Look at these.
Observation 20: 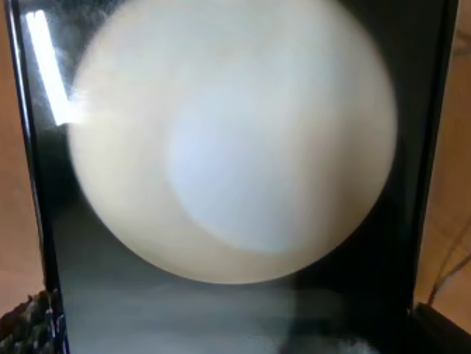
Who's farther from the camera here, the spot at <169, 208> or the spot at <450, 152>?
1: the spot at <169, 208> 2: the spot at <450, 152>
2: the spot at <450, 152>
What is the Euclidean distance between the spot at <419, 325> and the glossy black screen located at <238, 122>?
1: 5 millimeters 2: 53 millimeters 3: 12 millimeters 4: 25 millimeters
2: 53 millimeters
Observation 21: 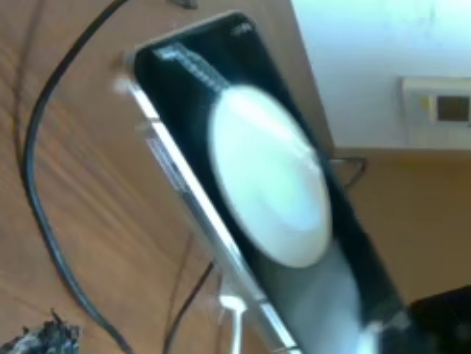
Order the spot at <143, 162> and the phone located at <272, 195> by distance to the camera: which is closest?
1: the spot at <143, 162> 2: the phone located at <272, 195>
2: the phone located at <272, 195>
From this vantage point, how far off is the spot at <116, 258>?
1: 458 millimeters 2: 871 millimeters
1: 458 millimeters
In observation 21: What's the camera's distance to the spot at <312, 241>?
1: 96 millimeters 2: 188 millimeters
2: 188 millimeters
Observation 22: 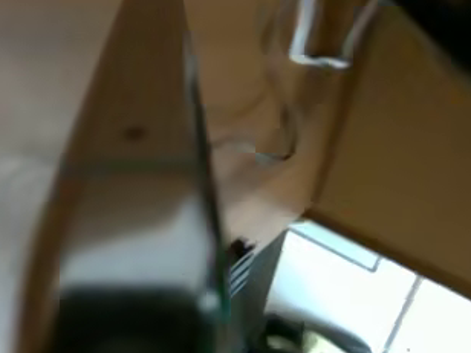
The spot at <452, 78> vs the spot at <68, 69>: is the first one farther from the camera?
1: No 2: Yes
2: Yes
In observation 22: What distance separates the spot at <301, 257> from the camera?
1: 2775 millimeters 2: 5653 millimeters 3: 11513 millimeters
1: 2775 millimeters
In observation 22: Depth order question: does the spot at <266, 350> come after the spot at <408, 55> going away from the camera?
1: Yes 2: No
2: No
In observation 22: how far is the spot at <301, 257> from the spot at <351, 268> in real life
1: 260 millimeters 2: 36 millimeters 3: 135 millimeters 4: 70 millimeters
1: 260 millimeters
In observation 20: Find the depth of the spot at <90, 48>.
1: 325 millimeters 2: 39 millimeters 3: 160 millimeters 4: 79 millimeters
4: 79 millimeters
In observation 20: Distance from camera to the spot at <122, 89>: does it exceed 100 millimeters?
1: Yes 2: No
2: No
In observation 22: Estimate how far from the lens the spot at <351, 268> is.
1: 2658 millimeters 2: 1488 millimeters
1: 2658 millimeters
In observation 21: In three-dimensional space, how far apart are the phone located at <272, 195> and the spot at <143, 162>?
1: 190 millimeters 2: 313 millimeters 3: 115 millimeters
2: 313 millimeters
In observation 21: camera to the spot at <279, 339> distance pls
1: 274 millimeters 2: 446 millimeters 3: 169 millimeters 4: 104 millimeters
3: 169 millimeters
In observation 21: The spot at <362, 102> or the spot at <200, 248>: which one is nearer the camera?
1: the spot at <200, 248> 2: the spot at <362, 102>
1: the spot at <200, 248>
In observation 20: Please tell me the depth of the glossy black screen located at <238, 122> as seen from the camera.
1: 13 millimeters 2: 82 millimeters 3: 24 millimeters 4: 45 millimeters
2: 82 millimeters
